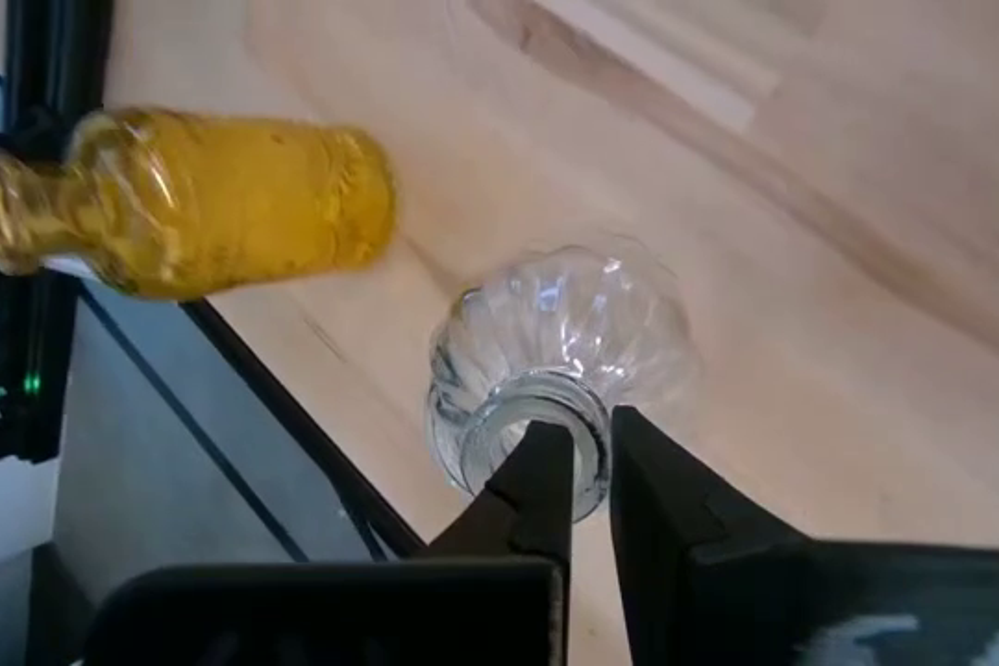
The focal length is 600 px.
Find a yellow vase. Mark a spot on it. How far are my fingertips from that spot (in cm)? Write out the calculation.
Where the fingertips would meet: at (588, 437), depth ≈ 10.9 cm
Yellow vase: at (204, 204), depth ≈ 19.4 cm
Forward = object depth − fingertip depth = 19.4 − 10.9 = 8.5 cm
Right of the fingertips ≈ -11.7 cm
Down from the fingertips ≈ -6.1 cm
Distance = √(forward² + right² + down²) = √(8.5² + (-11.7)² + (-6.1)²) = 15.7 cm
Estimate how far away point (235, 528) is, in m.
2.08
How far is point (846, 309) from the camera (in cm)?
17.4
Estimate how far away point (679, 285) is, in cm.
19.8
